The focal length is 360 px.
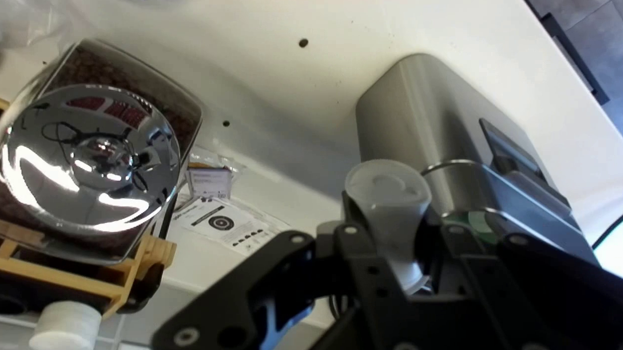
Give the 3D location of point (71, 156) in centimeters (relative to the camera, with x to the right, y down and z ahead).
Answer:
(-18.9, -1.5, 29.0)

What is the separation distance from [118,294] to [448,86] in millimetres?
431

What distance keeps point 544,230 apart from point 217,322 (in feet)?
0.999

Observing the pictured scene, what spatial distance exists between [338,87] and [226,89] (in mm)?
133

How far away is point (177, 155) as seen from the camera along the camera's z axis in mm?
333

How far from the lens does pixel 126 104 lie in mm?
310

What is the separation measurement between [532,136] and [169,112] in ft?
1.496

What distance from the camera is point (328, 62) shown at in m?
0.406

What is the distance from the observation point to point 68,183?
0.292 metres

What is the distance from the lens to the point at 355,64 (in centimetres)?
40.8

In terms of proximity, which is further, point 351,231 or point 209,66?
point 209,66

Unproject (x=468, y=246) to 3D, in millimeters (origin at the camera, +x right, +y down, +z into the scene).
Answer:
(51, 23, 117)

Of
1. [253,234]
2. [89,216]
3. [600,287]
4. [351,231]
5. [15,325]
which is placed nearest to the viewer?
[600,287]

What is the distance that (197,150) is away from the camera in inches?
19.83

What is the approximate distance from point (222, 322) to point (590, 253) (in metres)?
0.394

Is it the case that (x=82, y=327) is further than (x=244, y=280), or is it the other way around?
(x=82, y=327)

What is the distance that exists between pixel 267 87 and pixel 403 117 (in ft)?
0.554

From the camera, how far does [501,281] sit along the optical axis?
0.303ft

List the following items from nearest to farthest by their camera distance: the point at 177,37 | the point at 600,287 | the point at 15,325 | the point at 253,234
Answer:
the point at 600,287 < the point at 177,37 < the point at 15,325 < the point at 253,234

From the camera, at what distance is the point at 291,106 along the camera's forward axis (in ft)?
1.486

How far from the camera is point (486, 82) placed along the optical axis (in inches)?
16.77

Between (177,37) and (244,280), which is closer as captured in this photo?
(244,280)

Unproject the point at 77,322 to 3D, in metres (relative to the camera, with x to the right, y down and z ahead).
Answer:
(-0.266, 0.169, 0.418)
